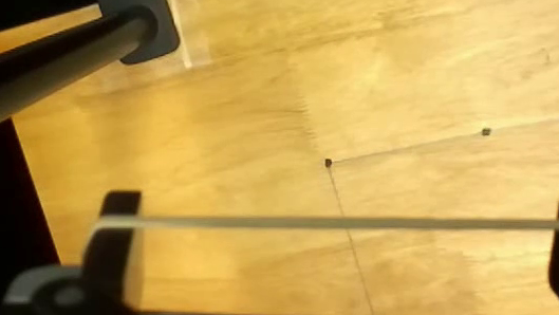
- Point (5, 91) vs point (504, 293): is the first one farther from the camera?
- No
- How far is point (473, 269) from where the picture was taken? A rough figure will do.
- 0.53 m
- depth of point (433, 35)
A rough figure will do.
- 0.49 m
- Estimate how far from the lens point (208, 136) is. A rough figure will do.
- 0.55 m
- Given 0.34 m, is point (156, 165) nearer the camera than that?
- No
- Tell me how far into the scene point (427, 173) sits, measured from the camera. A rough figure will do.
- 0.52 m
